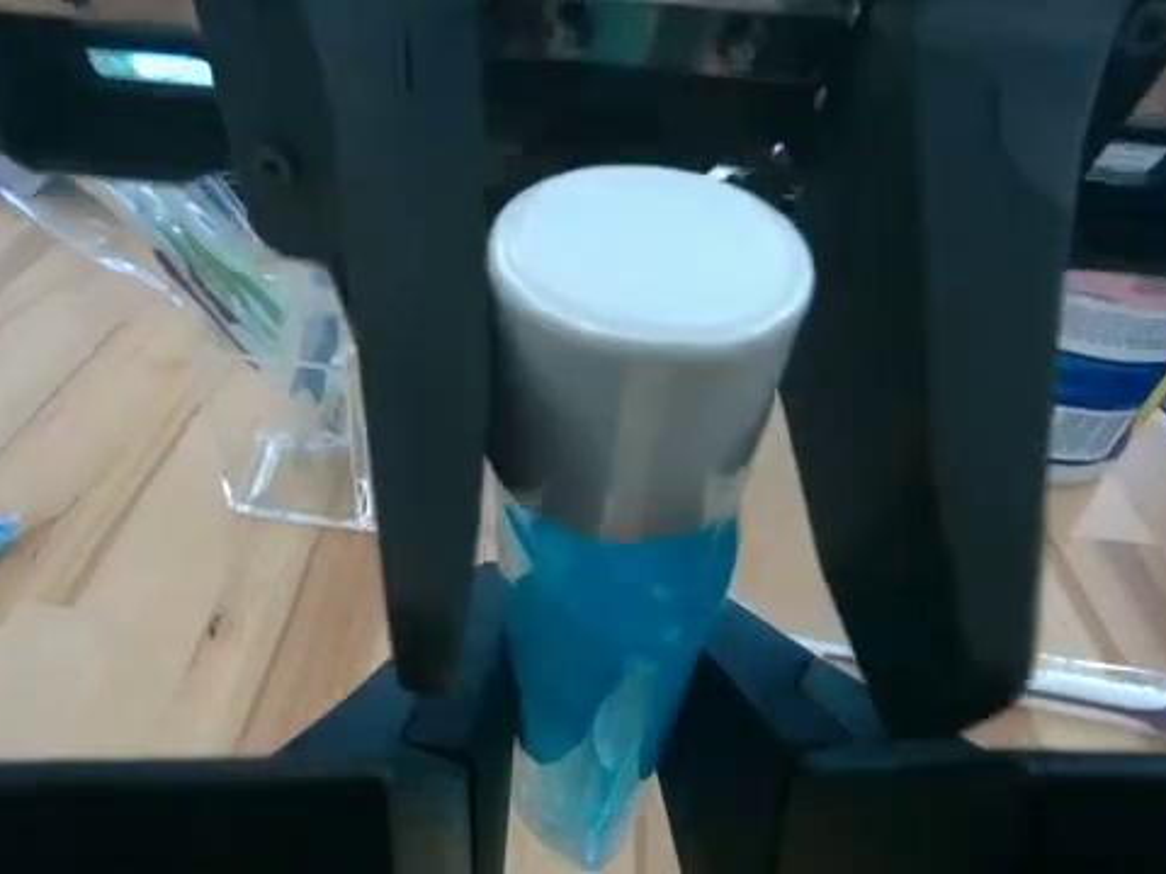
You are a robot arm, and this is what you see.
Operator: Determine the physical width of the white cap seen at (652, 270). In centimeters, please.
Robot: Approx. 2.0 centimeters.
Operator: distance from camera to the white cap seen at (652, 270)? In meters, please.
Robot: Approx. 0.057 meters.
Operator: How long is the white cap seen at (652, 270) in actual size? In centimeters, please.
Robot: Approx. 3.0 centimeters.
